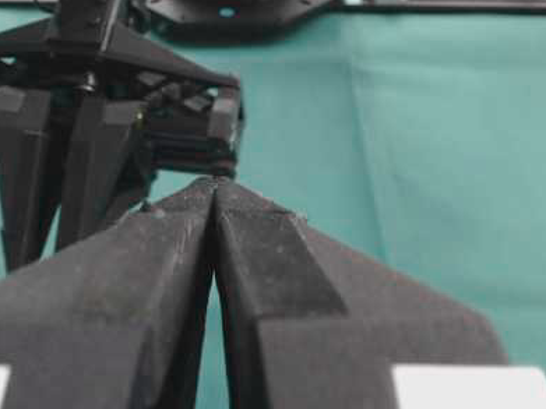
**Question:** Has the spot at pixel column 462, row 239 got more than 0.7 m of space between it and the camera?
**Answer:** no

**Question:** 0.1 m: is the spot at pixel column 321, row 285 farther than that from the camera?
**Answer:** no

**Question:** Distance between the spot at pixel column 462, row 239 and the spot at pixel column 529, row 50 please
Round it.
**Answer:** 0.22 m

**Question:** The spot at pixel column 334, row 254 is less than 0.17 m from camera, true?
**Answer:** yes

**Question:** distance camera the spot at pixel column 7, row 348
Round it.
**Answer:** 0.06 m

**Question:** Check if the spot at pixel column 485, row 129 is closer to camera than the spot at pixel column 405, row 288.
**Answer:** no

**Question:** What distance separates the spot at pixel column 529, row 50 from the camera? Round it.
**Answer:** 0.67 m

